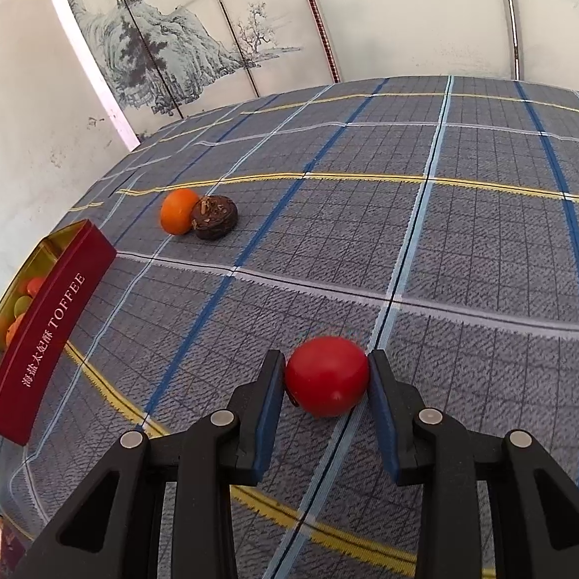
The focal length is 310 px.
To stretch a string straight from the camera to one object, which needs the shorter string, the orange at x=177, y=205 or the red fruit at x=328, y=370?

the red fruit

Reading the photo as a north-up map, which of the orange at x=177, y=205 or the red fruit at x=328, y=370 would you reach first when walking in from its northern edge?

the orange

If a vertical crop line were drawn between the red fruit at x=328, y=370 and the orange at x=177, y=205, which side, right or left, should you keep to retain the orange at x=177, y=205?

left

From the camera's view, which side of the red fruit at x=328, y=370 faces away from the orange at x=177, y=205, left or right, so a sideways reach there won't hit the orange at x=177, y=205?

right

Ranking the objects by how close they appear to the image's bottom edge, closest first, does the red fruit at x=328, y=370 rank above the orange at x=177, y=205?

yes

